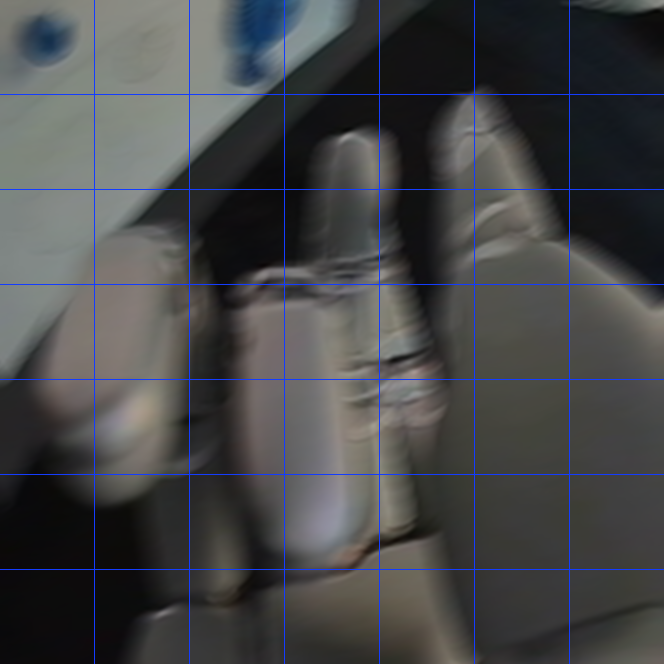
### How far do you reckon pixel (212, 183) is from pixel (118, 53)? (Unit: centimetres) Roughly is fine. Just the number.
18

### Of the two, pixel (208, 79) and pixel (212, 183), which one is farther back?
pixel (212, 183)

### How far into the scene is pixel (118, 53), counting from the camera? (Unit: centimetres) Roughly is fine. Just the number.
19

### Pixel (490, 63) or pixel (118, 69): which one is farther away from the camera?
pixel (490, 63)

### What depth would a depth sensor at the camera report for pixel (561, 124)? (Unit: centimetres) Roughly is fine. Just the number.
121

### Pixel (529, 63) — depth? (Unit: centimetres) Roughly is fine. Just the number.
132

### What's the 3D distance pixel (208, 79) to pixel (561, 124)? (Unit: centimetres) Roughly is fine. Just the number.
131

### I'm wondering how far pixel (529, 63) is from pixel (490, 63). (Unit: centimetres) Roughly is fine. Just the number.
23

